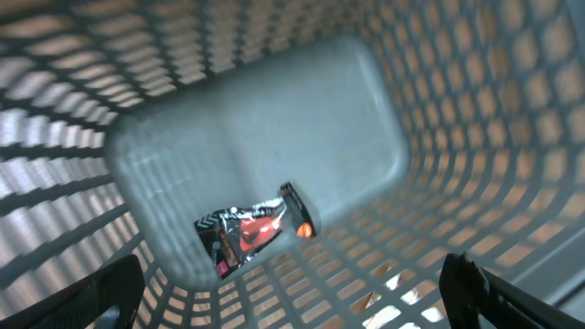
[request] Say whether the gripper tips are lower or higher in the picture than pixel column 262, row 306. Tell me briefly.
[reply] The gripper tips are higher in the picture.
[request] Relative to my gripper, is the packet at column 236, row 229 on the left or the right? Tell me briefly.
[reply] Hmm, left.
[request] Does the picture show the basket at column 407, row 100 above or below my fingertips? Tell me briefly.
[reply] In the picture, the basket at column 407, row 100 is above the fingertips.
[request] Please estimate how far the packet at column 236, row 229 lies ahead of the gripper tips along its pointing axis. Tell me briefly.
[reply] About 207mm, forward only.
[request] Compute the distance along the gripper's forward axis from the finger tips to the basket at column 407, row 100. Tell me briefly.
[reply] That'd be 313mm.
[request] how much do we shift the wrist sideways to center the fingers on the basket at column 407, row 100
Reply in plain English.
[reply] 147mm to the right to line up with the basket at column 407, row 100.
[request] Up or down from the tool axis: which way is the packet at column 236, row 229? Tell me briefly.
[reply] Shift down.
